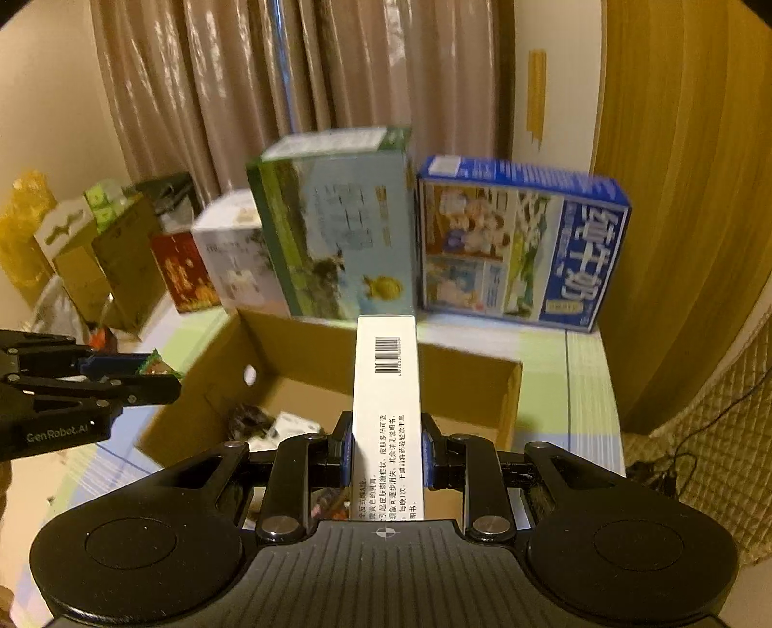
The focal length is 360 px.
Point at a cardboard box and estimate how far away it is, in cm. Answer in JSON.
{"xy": [518, 243], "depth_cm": 44.1}
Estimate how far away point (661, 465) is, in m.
0.566
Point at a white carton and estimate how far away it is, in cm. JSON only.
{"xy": [387, 478], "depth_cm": 11.0}
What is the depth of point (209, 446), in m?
0.390
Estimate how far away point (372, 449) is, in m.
0.116
